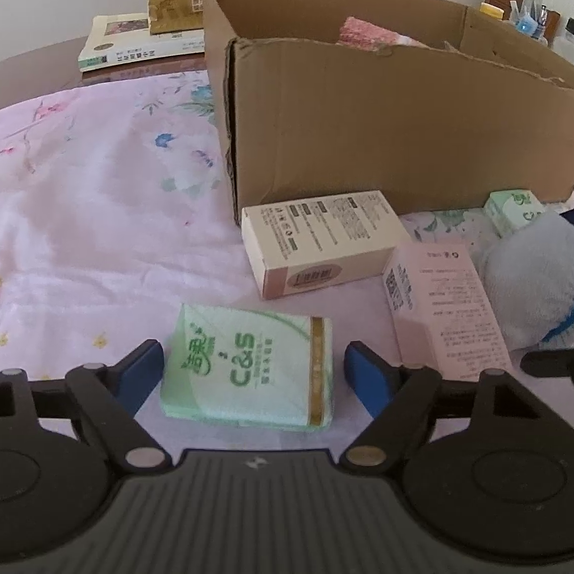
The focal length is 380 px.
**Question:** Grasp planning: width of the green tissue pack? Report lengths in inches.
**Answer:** 2.5 in

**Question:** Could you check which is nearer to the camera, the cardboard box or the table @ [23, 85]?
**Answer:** The cardboard box

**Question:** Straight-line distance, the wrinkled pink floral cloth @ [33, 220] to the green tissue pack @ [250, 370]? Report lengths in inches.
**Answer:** 6.7 in

